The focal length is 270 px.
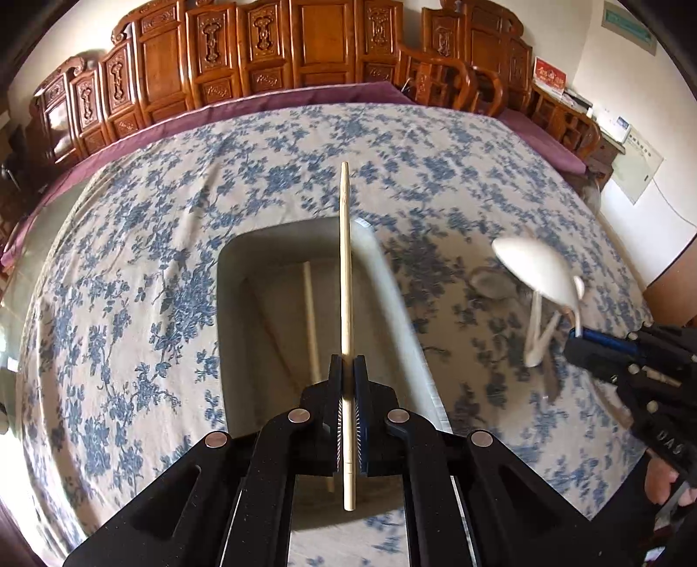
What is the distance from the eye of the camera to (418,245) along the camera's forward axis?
0.271 metres

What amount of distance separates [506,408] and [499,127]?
0.679 metres

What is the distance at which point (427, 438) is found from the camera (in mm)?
68

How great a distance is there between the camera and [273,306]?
22.7cm

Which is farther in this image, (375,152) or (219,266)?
(375,152)

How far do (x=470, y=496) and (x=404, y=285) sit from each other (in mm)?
206

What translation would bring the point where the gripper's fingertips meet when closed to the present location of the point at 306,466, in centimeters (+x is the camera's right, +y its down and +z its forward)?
(-1.2, 1.5, -6.3)

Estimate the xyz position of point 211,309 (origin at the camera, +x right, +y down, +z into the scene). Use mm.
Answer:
(-126, 11, 223)

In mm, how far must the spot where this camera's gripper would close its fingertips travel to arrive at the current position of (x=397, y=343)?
74

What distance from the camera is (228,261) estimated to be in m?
0.193

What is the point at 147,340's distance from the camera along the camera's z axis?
0.660 feet

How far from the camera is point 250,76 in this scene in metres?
0.779

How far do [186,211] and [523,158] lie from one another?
0.628 metres

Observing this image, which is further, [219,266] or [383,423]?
[219,266]

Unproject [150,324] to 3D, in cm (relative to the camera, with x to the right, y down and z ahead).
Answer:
(-19.4, 2.7, 21.0)

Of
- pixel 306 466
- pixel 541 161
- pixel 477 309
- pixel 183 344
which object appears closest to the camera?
pixel 306 466

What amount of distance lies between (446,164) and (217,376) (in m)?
0.416

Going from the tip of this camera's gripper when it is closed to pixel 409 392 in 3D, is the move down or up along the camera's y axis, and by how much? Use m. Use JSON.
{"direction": "down", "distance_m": 0.037}

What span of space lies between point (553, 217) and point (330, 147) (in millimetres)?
379

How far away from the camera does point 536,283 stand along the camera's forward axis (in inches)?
4.39

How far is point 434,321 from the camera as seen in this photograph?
0.228m

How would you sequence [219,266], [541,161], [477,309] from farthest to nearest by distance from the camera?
1. [541,161]
2. [477,309]
3. [219,266]

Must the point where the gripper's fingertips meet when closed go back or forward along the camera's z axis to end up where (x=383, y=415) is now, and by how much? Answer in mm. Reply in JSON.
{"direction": "back", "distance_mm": 47}

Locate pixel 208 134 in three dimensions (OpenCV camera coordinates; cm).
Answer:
(-28.0, -32.6, 41.1)

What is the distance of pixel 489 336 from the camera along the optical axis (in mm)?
222

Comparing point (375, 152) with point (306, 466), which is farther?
point (375, 152)

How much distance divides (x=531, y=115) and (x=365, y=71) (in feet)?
3.184
